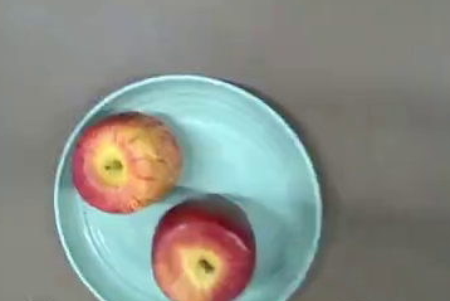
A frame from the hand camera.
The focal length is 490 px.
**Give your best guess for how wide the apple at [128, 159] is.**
76 mm

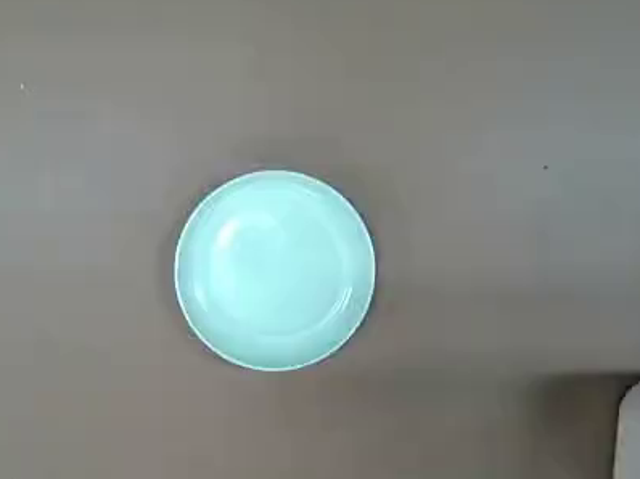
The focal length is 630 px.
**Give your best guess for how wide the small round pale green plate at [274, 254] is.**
198 mm

